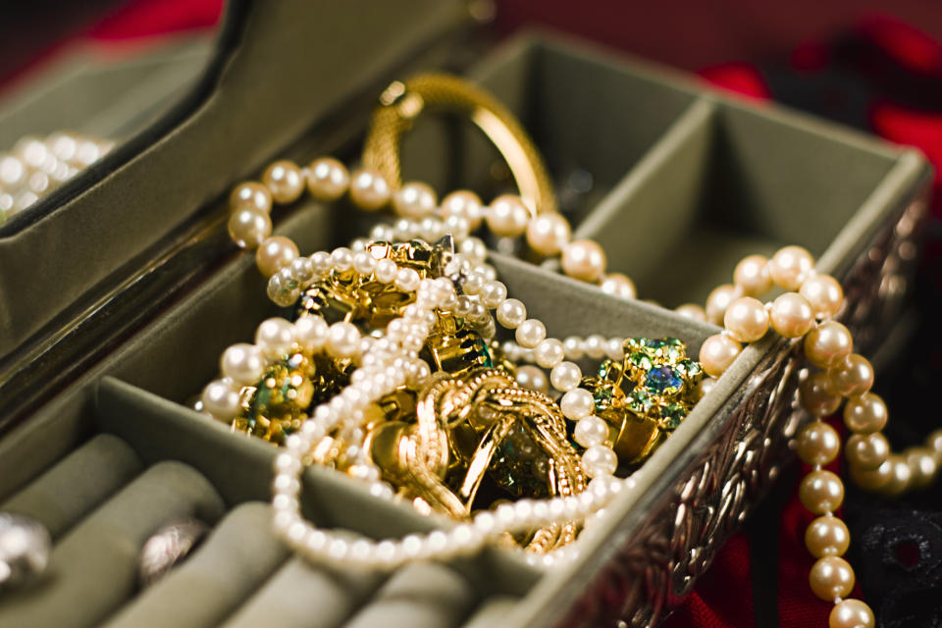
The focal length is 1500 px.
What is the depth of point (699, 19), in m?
0.559
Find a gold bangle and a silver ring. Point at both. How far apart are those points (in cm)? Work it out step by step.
Gold bangle: at (477, 112), depth ~ 44.1 cm
Silver ring: at (168, 549), depth ~ 32.1 cm
Difference in the image plane ~ 12.8 cm
Depth difference = 44.1 - 32.1 = 12.0 cm
Straight-line distance = sqrt(difference in the image plane**2 + depth difference**2) = sqrt(12.8**2 + 12.0**2) = 17.5 cm
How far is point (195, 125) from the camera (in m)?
0.391
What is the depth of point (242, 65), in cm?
40.4
